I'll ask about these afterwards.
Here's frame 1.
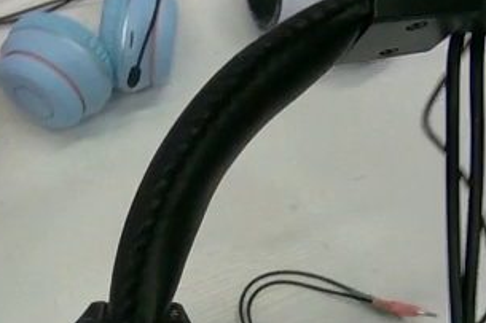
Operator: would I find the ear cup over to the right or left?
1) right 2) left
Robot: 2
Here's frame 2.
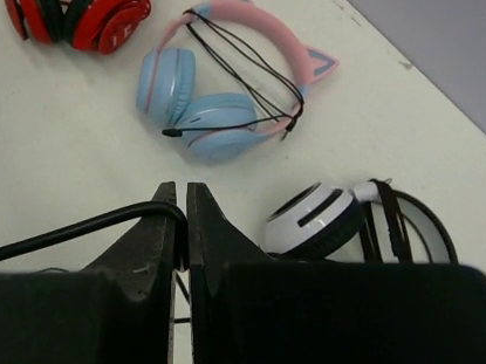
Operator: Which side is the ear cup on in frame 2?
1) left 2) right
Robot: 1
